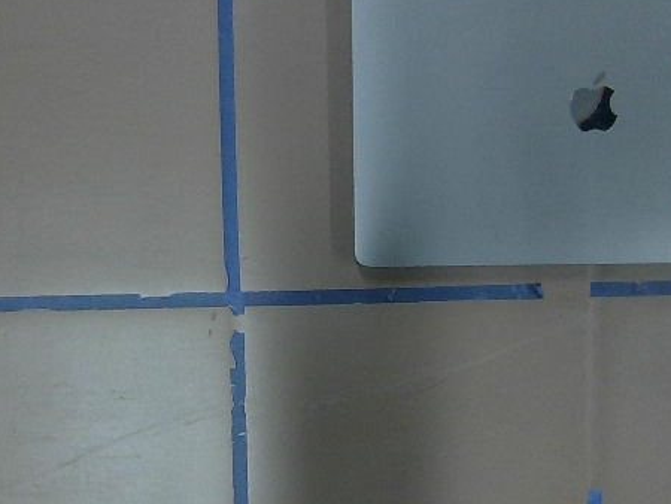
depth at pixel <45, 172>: 45.0 cm
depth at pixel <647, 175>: 47.1 cm
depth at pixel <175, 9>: 45.6 cm
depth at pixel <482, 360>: 47.2 cm
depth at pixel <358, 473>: 46.5 cm
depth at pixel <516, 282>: 47.3 cm
